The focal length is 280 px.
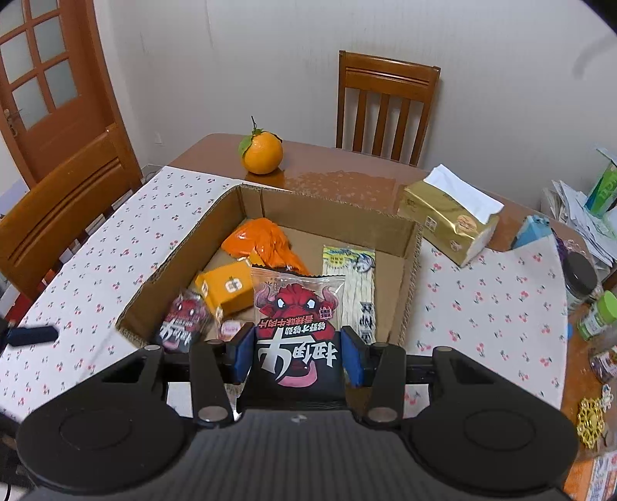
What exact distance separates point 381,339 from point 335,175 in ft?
1.101

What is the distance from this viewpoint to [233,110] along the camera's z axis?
1320 mm

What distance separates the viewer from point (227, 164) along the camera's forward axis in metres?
0.555

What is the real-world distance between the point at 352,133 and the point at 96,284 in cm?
110.4

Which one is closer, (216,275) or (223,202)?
(216,275)

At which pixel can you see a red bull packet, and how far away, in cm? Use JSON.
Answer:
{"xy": [297, 308], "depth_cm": 14.1}

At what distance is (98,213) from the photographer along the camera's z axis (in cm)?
51.1

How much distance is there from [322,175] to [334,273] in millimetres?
251

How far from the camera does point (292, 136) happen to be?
1.314m

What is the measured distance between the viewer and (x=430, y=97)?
33.44 inches

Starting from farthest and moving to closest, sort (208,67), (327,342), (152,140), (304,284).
1. (152,140)
2. (208,67)
3. (304,284)
4. (327,342)

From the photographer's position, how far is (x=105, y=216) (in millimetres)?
538

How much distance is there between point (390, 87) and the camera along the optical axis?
892 millimetres

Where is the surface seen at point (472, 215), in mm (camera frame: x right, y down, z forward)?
(247, -70, 349)

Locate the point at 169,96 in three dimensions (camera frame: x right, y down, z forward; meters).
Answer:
(-0.771, -1.006, 1.378)

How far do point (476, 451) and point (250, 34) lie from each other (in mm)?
1426

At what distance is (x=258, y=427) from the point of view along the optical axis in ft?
0.172

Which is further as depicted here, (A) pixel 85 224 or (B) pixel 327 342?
(A) pixel 85 224
